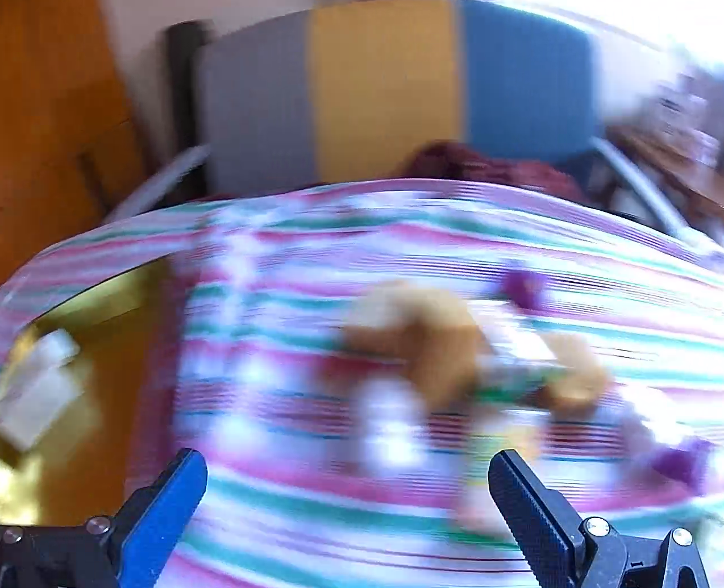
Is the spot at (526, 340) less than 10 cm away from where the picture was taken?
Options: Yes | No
No
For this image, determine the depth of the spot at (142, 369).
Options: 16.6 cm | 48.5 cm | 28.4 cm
28.4 cm
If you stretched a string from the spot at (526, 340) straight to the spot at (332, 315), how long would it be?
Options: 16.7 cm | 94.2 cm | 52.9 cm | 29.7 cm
16.7 cm
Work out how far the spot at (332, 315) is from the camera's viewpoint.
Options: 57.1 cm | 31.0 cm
31.0 cm
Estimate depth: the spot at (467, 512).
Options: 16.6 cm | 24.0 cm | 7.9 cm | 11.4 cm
16.6 cm
